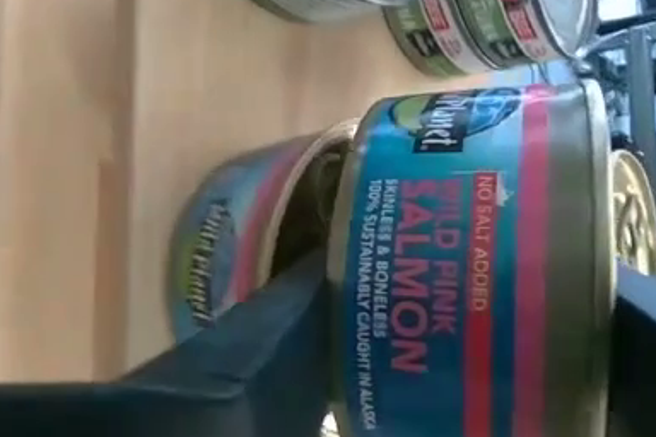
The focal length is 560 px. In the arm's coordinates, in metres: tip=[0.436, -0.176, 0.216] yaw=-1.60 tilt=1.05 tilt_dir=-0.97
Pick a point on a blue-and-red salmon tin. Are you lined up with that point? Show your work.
Blue-and-red salmon tin: pixel (472, 275)
Where the gripper would land, going straight down: (11, 269)
Gap right in the image ≈ -0.021 m (measured parallel to the ground, though from here the point appears right of the landing spot)
Gap up in the image ≈ -0.002 m
Image right, in the arm's axes = (cos(yaw), sin(yaw)) = (cos(-1.60), sin(-1.60)) = (-0.029, -1.000)
Image up, in the arm's axes = (-sin(yaw), cos(yaw)) = (1.000, -0.029)
Move = gap right × image right + gap up × image up = -0.021 × (-0.029, -1.000) + (-0.002) × (1.000, -0.029) = (-0.001, 0.021) m
Goal = tip + move = (0.436, -0.176) + (-0.001, 0.021) = (0.435, -0.155) m
Distance to move = √((-0.001)² + 0.021²) = 0.021 m
Lined up (within 0.02 m)? 0.021 ≥ 0.02, so no
